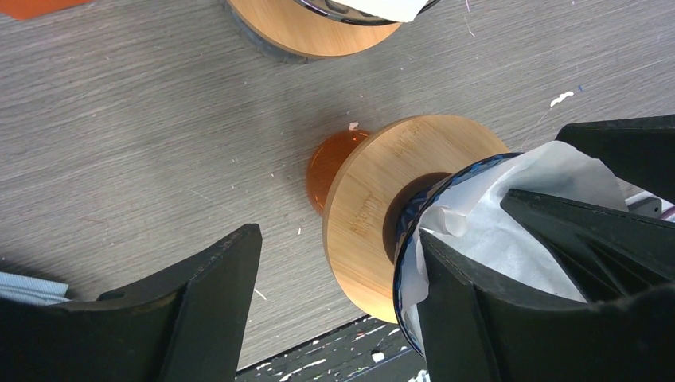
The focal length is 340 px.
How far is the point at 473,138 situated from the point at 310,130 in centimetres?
15.2

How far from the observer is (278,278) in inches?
12.70

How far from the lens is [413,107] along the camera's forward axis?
0.320 metres

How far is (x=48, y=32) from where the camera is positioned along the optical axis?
0.761ft

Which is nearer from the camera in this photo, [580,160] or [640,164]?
[580,160]

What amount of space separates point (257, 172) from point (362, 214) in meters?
0.148

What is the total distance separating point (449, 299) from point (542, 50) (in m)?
0.351

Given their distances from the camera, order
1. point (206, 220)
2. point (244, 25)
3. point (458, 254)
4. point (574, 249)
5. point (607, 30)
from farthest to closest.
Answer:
point (607, 30)
point (206, 220)
point (244, 25)
point (574, 249)
point (458, 254)

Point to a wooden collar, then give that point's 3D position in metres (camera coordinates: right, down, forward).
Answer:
(414, 183), at (0.040, -0.005, 0.177)

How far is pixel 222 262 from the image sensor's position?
10.3 cm

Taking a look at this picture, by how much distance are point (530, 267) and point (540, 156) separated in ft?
0.194

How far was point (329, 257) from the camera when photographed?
17.4 cm

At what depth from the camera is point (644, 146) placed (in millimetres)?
138

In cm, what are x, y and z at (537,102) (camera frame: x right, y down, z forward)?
(21.0, -9.5, 35.7)

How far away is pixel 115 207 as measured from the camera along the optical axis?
26.9 cm

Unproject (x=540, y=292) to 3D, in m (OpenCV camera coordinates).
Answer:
(0.046, 0.023, 0.078)

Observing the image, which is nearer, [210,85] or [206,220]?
[210,85]

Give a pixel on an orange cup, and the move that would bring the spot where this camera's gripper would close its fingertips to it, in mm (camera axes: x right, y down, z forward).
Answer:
[326, 167], offset (-7, -40, 155)

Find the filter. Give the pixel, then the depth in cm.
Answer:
(552, 171), 13.3 cm

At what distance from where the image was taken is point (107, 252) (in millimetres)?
275
